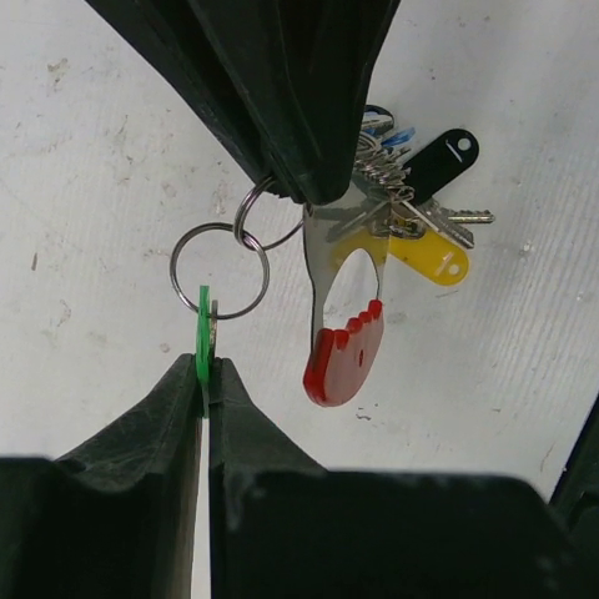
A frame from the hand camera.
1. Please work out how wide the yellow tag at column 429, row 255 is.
2.2 cm
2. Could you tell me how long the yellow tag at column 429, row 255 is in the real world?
3.6 cm
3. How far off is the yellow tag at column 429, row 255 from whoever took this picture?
28.9 cm
